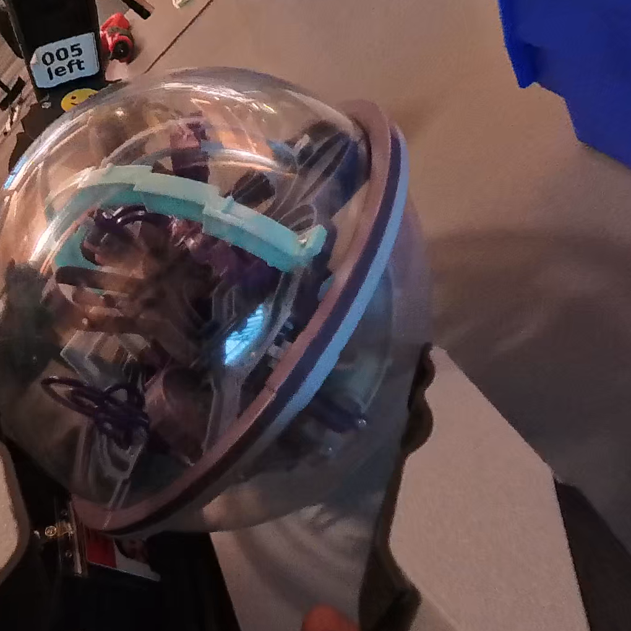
(1) How far back from the spot at pixel x=41, y=324 is the spot at pixel x=41, y=514 along the optical axis? (Unit: cm)
Solution: 21.8
(2) Checking: how far is the spot at pixel x=282, y=219 from my camera right now? (Unit: cm)
Solution: 12.0
(3) Looking at this photo, would you say the spot at pixel x=243, y=461 is nearer to the camera than the spot at pixel x=317, y=139? Answer yes or no.
Solution: Yes
(4) Report the depth value at the spot at pixel x=143, y=313. (Unit: cm)
Solution: 11.3
(5) How far apart, point to point, are the spot at pixel x=41, y=324 and the spot at pixel x=317, y=139? (Unit: cm)
Solution: 8.3
(6) How far does the camera sit from the spot at pixel x=58, y=434? (Unit: cm)
Solution: 11.3
